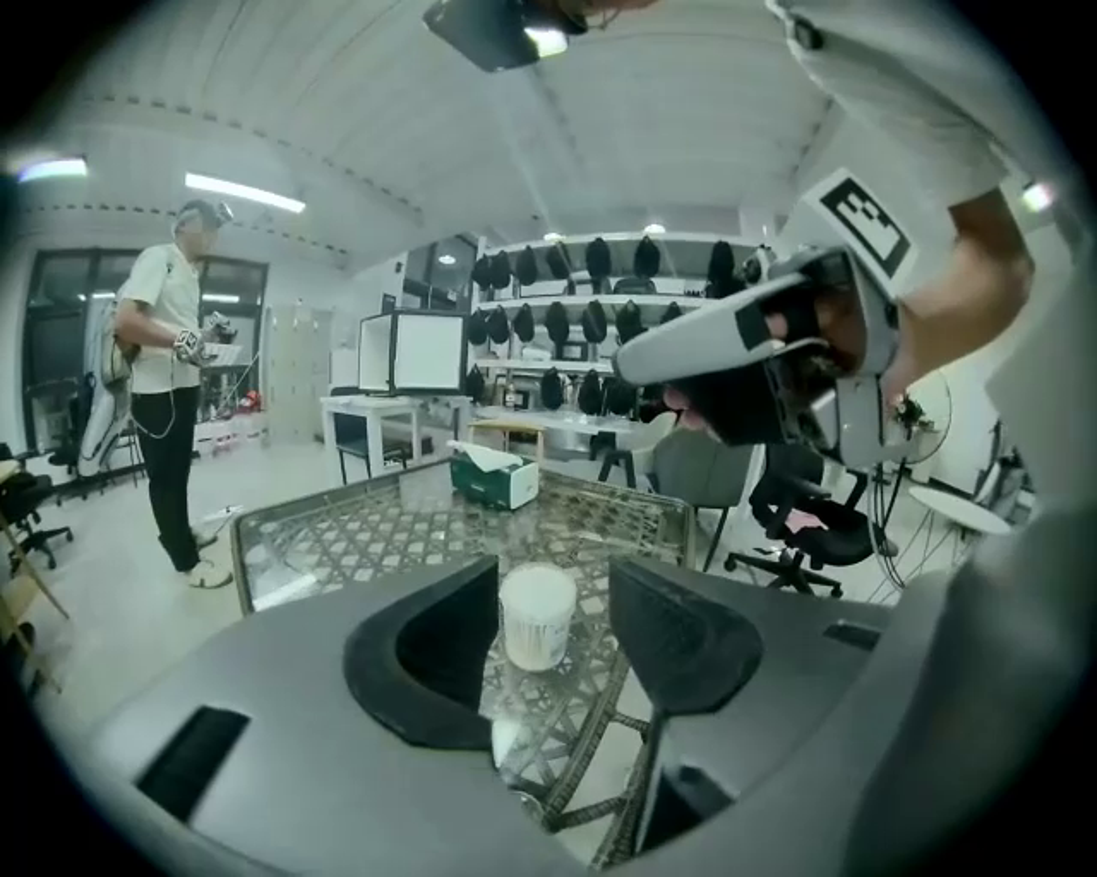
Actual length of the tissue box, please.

7.0 inches

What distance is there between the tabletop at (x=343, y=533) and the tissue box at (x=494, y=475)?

10.5 inches

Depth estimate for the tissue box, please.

17.6 inches

